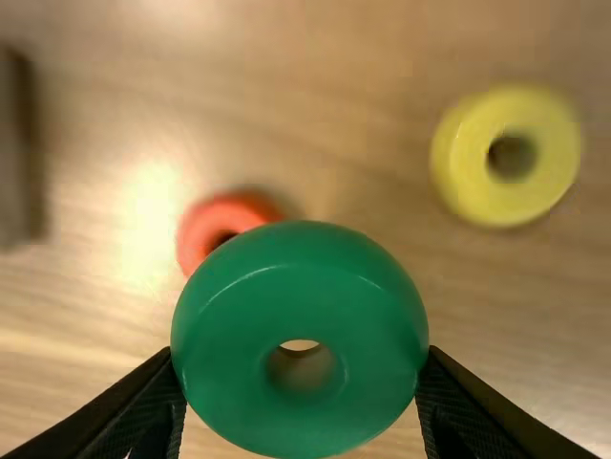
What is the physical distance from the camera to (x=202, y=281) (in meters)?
0.079

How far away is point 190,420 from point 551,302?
164 mm

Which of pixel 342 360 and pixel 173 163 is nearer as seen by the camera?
pixel 342 360

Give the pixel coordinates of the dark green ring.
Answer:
[301,422]

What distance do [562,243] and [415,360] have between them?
0.100 m

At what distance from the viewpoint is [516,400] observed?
0.513 ft

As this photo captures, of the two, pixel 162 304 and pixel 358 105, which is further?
pixel 162 304

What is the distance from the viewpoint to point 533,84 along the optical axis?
130mm

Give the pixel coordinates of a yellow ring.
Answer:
(534, 182)

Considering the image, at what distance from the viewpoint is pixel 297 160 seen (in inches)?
5.57

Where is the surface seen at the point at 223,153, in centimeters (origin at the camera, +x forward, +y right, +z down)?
(14.3, -2.9, -3.0)

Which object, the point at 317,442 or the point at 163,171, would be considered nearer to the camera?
the point at 317,442

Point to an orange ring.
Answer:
(212, 228)

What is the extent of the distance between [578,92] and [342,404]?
13.3cm

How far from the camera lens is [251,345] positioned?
0.078m

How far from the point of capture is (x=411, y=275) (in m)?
0.148

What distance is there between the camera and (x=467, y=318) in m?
0.150

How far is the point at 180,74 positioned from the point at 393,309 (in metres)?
0.116

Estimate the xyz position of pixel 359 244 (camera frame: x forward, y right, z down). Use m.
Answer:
(0.079, 0.013, 0.003)

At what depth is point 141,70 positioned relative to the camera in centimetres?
13.9
